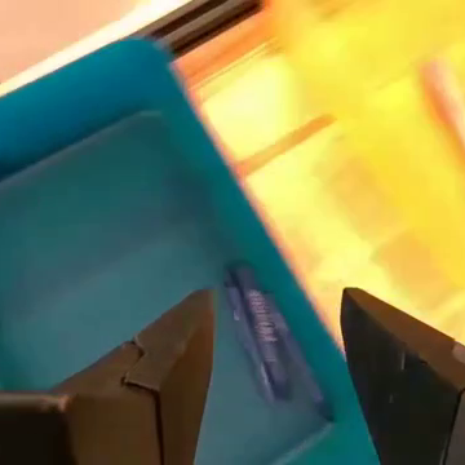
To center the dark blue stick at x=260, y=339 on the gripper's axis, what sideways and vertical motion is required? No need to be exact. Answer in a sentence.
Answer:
Lining up the fingers on the dark blue stick at x=260, y=339 means moving them 2 millimetres to the left and 93 millimetres down.
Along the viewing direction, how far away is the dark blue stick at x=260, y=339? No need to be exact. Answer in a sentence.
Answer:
From the look of it, the dark blue stick at x=260, y=339 is 260 millimetres from the camera.
